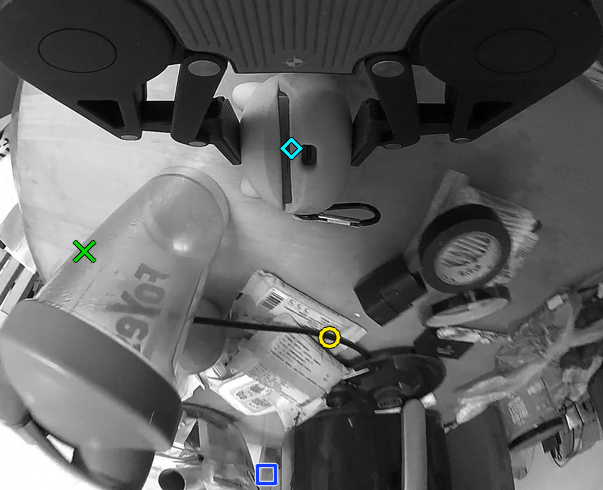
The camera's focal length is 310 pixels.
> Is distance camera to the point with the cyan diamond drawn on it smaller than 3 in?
No.
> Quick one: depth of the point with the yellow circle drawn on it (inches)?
11.1 in.
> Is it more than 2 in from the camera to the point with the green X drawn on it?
Yes.
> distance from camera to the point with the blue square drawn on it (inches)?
20.2 in.
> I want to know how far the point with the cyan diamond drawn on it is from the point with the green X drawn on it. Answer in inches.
4.4 in.
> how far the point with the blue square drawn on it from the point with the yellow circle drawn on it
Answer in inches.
18.0 in.
